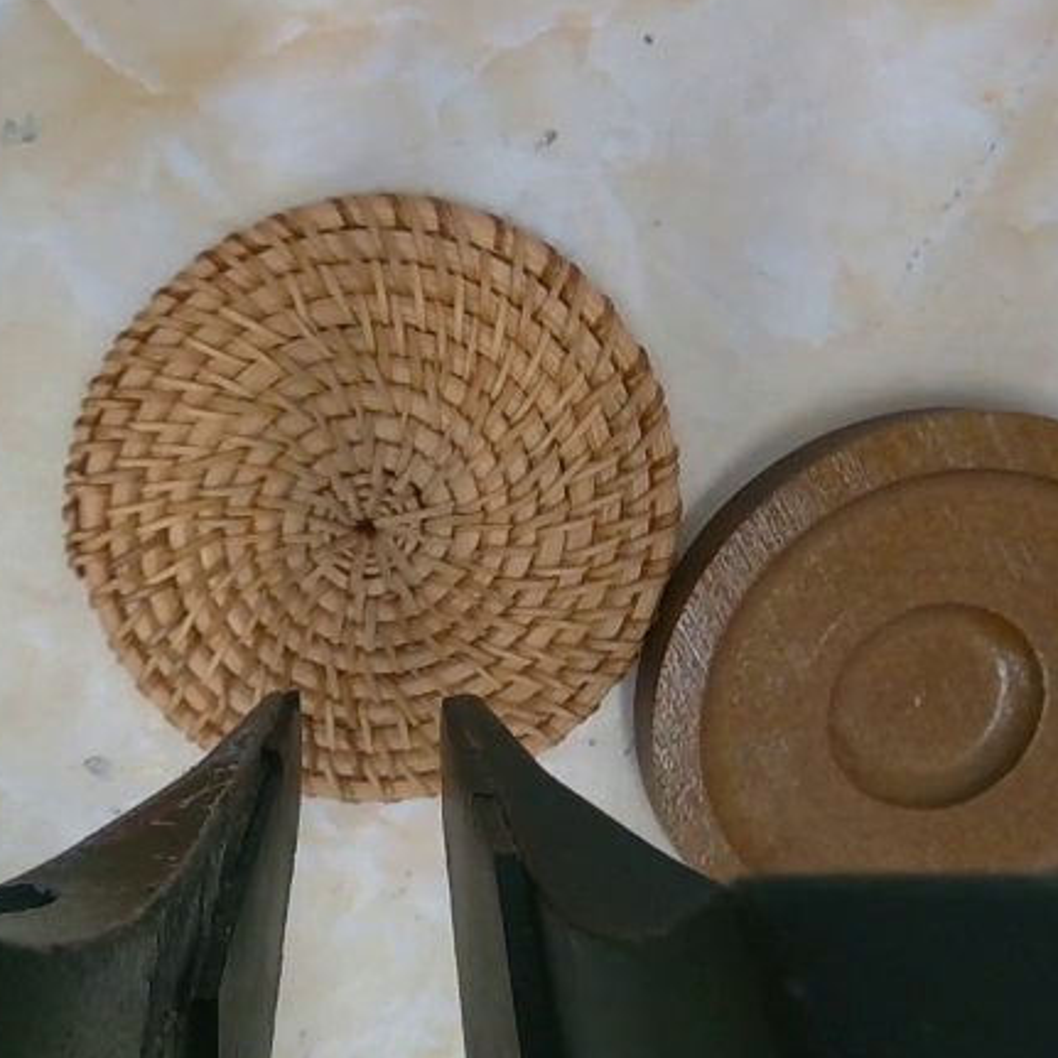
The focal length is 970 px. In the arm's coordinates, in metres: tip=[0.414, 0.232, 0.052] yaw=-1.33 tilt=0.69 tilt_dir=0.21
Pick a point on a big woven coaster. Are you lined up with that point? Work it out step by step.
Big woven coaster: at (376, 465)
Spot straight below the gripper: (369, 664)
Gap right in the image ≈ 0.001 m
Gap up in the image ≈ 0.036 m
Image right, in the arm's axes = (cos(yaw), sin(yaw)) = (cos(-1.33), sin(-1.33)) = (0.238, -0.971)
Image up, in the arm's axes = (-sin(yaw), cos(yaw)) = (0.971, 0.238)
Move = gap right · image right + gap up · image up = 0.001 · (0.238, -0.971) + 0.036 · (0.971, 0.238) = (0.035, 0.008) m
Target = tip + move = (0.414, 0.232) + (0.035, 0.008) = (0.449, 0.240) m
Distance to move = √(0.035² + 0.008²) = 0.036 m
Lined up (within 0.02 m)? 0.036 ≥ 0.02, so no
